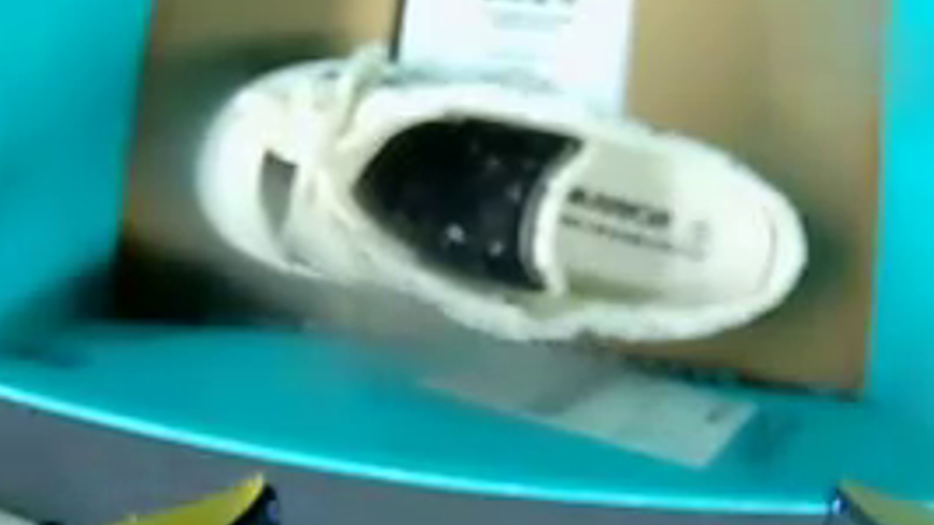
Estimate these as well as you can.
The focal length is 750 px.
* **width across the shoe at <505, 204>:** 3.3 inches
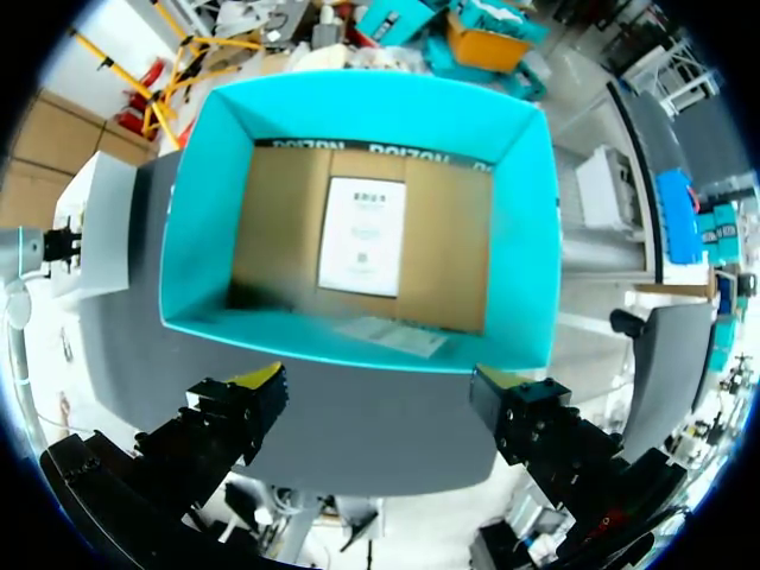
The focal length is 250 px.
* **width across the white label at <362, 234>:** 4.3 inches
